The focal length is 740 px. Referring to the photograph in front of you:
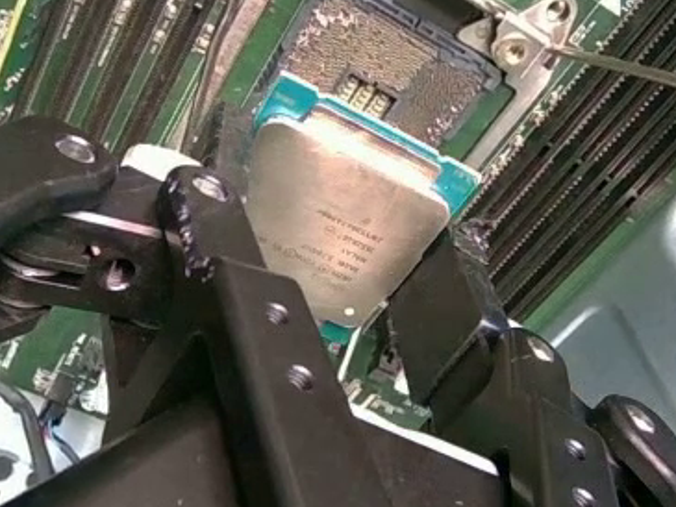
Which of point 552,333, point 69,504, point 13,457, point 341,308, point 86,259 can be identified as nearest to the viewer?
point 69,504

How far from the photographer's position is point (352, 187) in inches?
5.64

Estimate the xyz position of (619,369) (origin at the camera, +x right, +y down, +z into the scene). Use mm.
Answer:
(76, 31, 203)

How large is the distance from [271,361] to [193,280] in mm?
21

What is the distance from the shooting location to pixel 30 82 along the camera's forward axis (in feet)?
0.58

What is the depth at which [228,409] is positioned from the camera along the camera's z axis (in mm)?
76

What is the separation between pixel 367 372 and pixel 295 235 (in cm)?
10.6

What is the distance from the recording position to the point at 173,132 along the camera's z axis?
19.0 centimetres

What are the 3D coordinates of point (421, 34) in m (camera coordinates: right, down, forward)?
(0.020, -0.052, 0.176)

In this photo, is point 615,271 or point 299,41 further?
point 615,271

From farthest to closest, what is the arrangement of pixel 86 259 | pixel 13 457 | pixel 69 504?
pixel 13 457
pixel 86 259
pixel 69 504

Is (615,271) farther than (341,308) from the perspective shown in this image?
Yes

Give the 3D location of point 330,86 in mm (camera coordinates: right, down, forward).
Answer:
(-2, -42, 182)

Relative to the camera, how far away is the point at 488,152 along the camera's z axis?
0.650ft

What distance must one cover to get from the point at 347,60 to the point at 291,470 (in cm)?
13.1

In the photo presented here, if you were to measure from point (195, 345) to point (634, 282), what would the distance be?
15.9 cm

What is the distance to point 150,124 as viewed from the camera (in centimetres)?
18.8

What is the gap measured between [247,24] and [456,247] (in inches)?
2.99

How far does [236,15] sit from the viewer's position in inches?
6.82

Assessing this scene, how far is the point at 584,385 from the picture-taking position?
213 millimetres

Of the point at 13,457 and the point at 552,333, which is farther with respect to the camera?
the point at 13,457

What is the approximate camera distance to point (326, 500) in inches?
2.57

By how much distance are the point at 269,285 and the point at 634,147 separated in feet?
0.46
